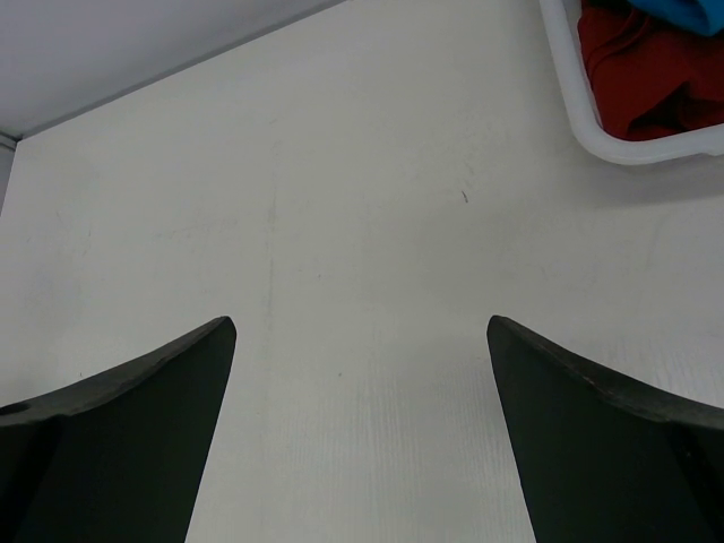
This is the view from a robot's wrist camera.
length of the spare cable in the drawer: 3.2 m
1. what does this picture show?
it's a wrist camera view of a mostly bare pale surface, with two dark gripper fingers at the bottom and part of a white bin holding cloth in the top right.
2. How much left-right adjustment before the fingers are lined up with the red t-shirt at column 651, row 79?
170 mm to the right
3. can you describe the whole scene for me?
a pale, slightly scuffed flat surface fills most of the view, with a greyish strip along the top left. two dark gripper fingers reach in from the bottom corners with nothing between them. in the top right there's part of a white plastic container with red and blue fabric in it.
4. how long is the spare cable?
3.2 m
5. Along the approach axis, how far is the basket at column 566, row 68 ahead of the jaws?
200 mm
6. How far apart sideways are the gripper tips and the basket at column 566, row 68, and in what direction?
131 mm to the right
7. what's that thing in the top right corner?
it's a white plastic bin with some red and blue cloth inside.
